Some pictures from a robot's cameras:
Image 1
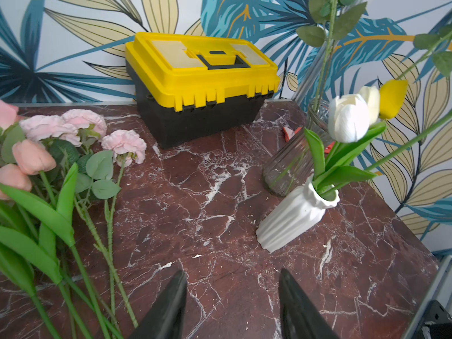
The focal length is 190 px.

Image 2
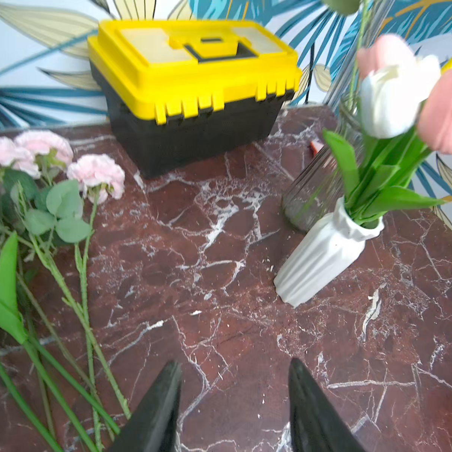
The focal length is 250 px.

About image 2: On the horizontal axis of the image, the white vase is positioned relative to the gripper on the right.
